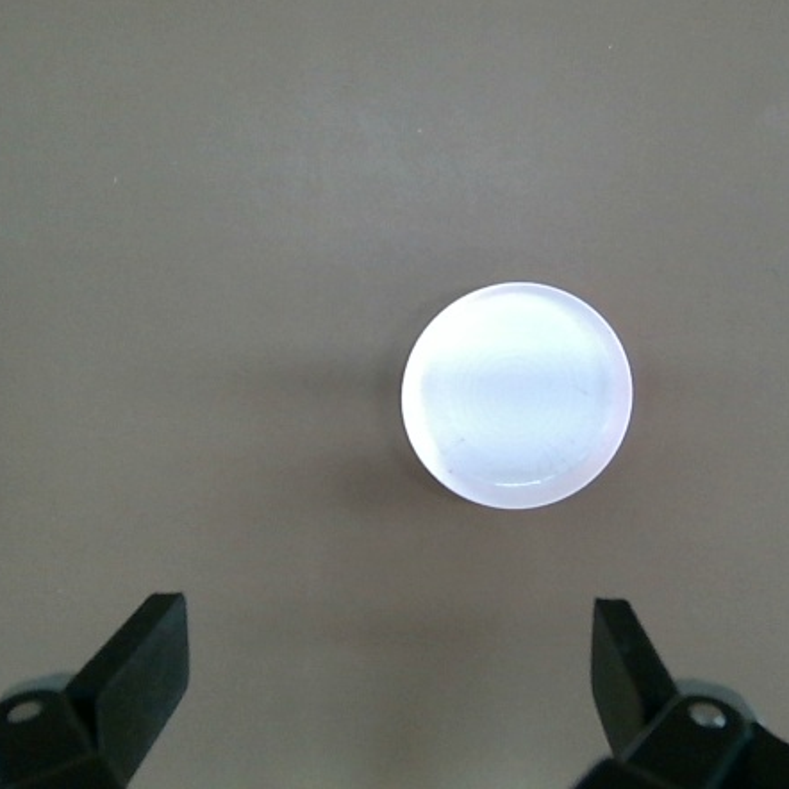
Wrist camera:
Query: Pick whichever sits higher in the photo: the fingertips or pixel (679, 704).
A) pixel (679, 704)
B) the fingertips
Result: B
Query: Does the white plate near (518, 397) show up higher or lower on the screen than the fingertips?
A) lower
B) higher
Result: B
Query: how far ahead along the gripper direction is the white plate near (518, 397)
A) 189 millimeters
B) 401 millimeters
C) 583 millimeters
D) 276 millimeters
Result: B
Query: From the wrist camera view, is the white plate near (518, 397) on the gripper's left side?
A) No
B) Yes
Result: A
